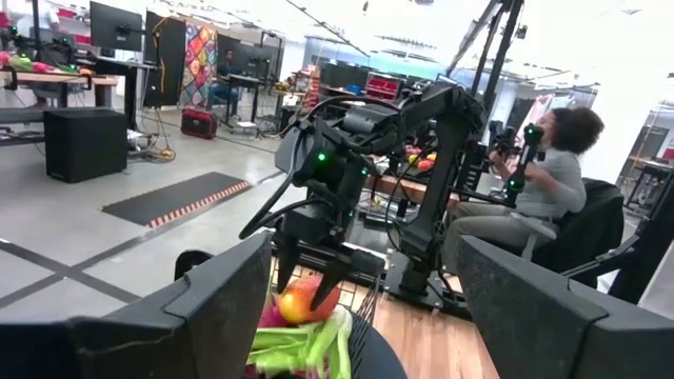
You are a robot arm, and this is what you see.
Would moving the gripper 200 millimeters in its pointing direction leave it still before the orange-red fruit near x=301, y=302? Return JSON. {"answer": true}
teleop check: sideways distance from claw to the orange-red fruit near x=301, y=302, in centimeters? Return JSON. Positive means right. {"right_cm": -6.3}
